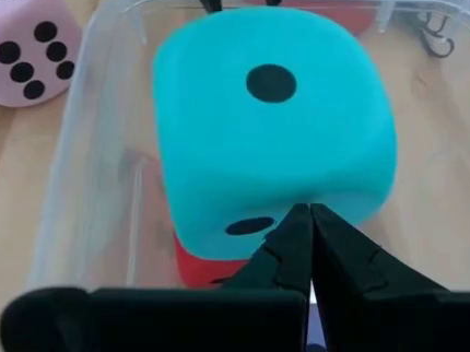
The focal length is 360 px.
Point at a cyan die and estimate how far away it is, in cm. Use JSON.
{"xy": [273, 109], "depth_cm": 11.3}
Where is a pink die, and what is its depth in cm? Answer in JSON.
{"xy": [2, 24], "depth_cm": 23.6}
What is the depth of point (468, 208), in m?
0.287
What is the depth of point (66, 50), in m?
0.281
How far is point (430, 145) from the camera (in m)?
0.314
